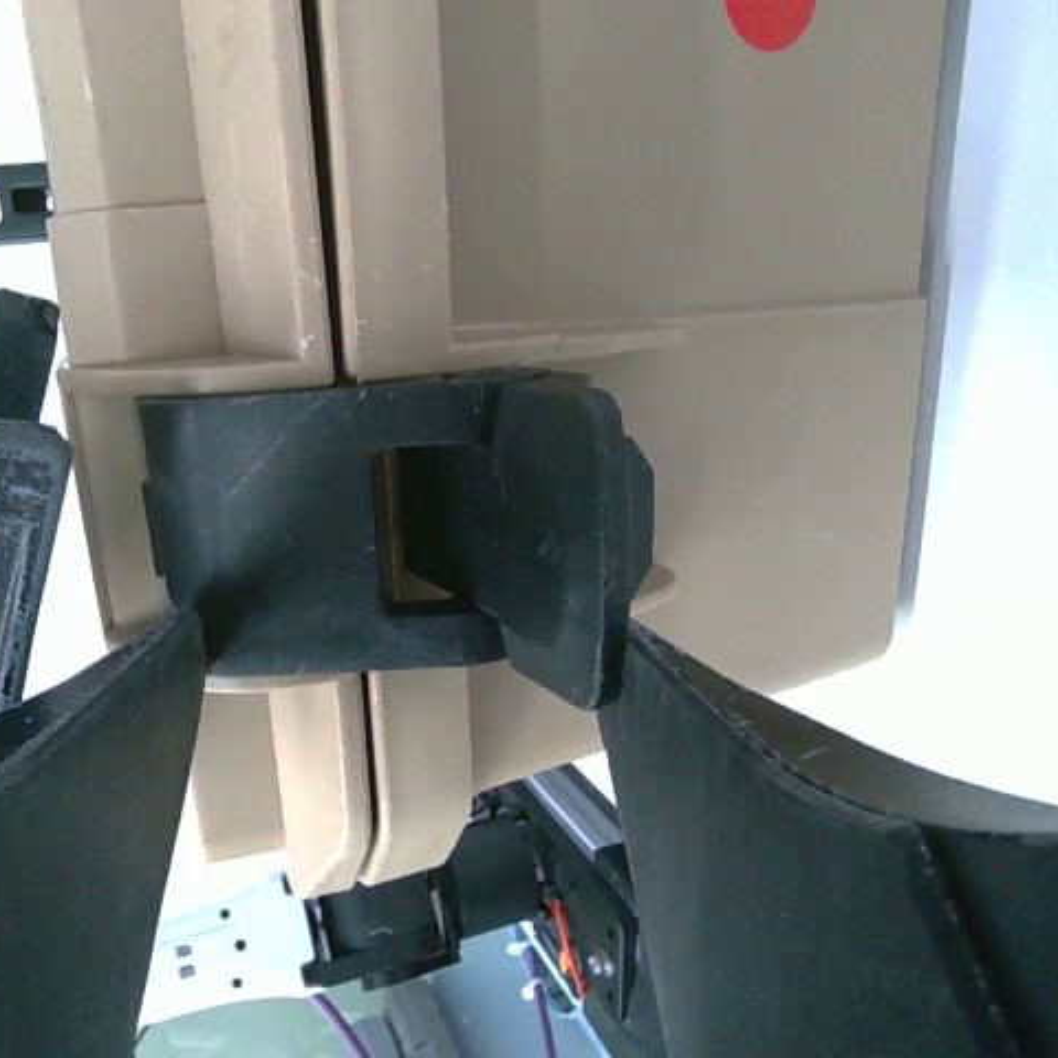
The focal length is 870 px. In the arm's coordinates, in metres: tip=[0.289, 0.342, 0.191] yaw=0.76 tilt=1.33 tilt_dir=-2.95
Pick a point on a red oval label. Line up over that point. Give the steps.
Red oval label: at (761, 34)
Going straight down, the gripper lands at: (395, 632)
Error right in the picture ≈ -0.053 m (measured in the arm's xy plane; from this camera angle, the point appears right of the landing spot)
Error up in the picture ≈ 0.107 m
Picture right, in the arm's axes = (cos(yaw), sin(yaw)) = (cos(0.76), sin(0.76)) = (0.725, 0.689)
Picture up, in the arm's axes = (-sin(yaw), cos(yaw)) = (-0.689, 0.725)
Move = error right · picture right + error up · picture up = -0.053 · (0.725, 0.689) + 0.107 · (-0.689, 0.725) = (-0.112, 0.041) m
Goal = tip + move = (0.289, 0.342) + (-0.112, 0.041) = (0.177, 0.383) m
Length of the move = √((-0.112)² + 0.041²) = 0.119 m
Already lined up (within 0.02 m)? 0.119 ≥ 0.02, so no
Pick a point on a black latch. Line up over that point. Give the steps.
Black latch: at (516, 494)
Going straight down, the gripper lands at: (395, 632)
Error right in the picture ≈ 0.006 m
Error up in the picture ≈ 0.026 m
Picture right, in the arm's axes = (cos(yaw), sin(yaw)) = (cos(0.76), sin(0.76)) = (0.725, 0.689)
Picture up, in the arm's axes = (-sin(yaw), cos(yaw)) = (-0.689, 0.725)
Move = error right · picture right + error up · picture up = 0.006 · (0.725, 0.689) + 0.026 · (-0.689, 0.725) = (-0.014, 0.023) m
Goal = tip + move = (0.289, 0.342) + (-0.014, 0.023) = (0.275, 0.365) m
Length of the move = √((-0.014)² + 0.023²) = 0.027 m
Already lined up (within 0.02 m)? 0.027 ≥ 0.02, so no
